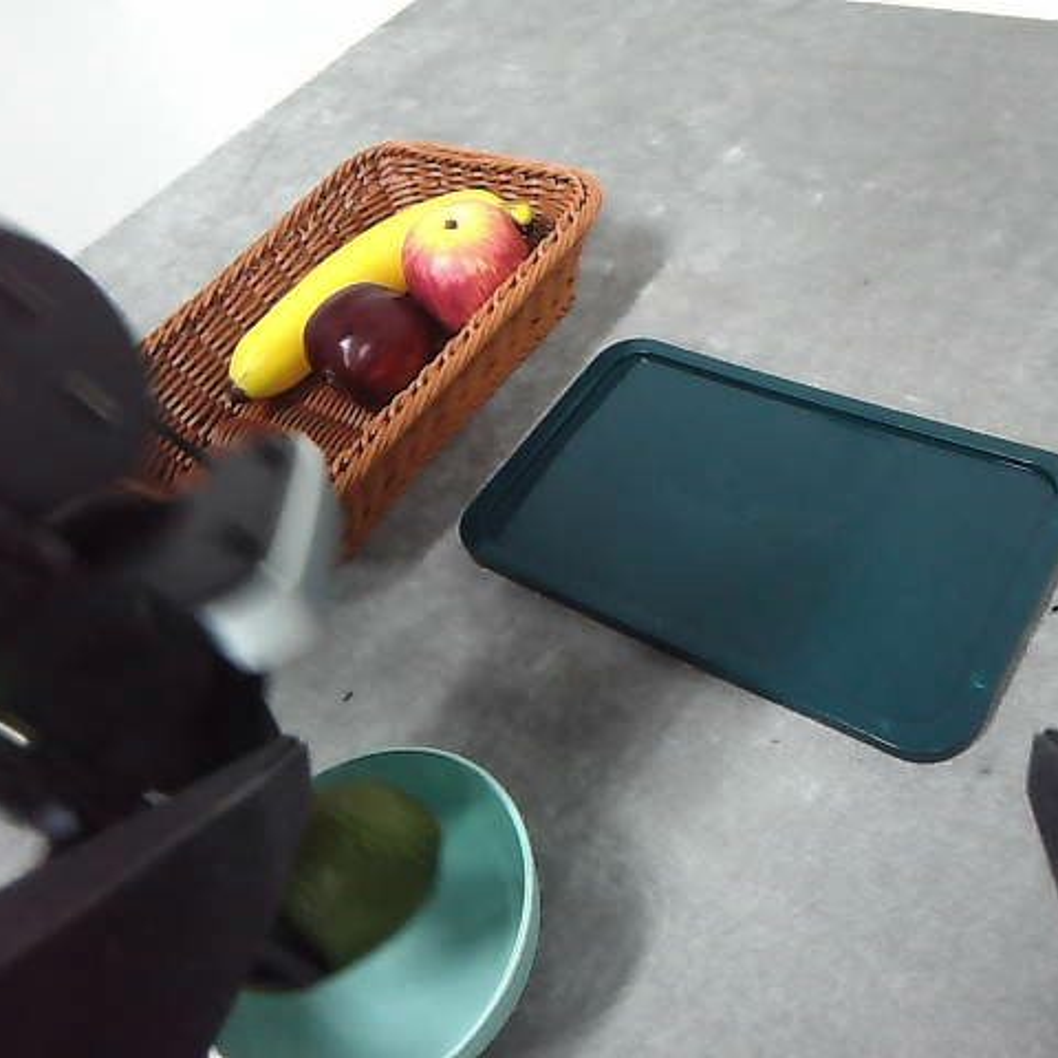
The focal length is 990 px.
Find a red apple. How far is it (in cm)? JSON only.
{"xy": [463, 247], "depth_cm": 53.2}
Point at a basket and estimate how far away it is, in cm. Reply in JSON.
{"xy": [375, 450], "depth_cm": 46.4}
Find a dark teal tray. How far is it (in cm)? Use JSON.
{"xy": [845, 556], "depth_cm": 44.6}
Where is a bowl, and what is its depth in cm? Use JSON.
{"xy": [435, 992], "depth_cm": 36.1}
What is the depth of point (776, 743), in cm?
40.1
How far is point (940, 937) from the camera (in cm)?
34.5
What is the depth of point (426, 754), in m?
0.359
